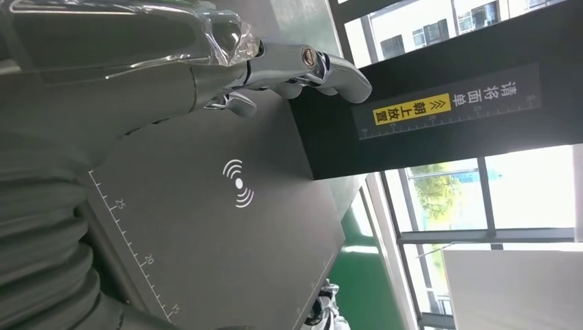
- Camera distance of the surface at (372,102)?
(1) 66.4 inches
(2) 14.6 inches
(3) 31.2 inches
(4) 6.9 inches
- 2
